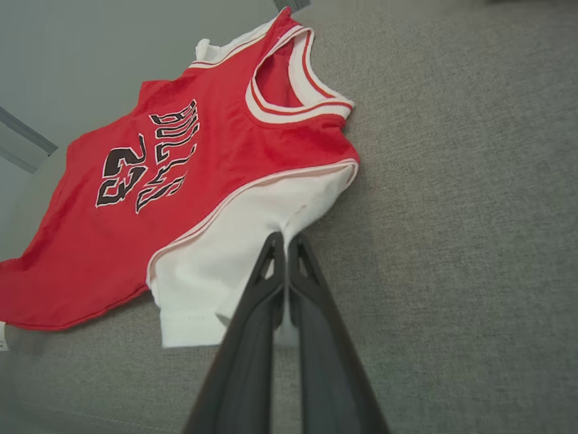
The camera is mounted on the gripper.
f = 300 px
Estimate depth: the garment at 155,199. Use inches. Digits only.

10.6

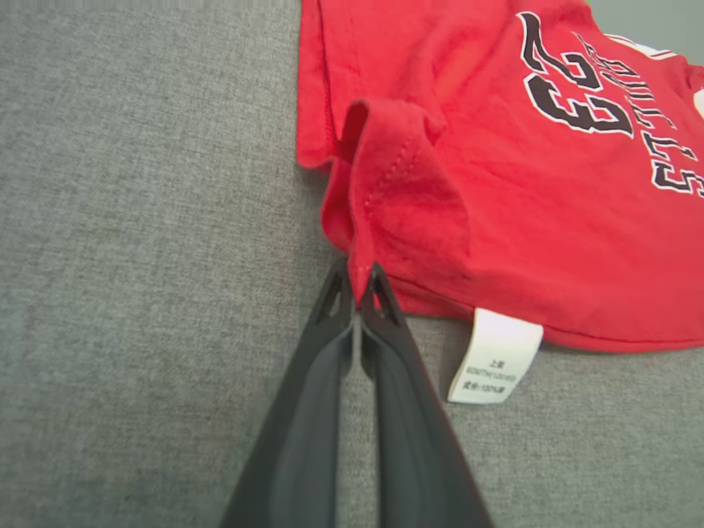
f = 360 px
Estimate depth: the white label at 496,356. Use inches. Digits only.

4.6

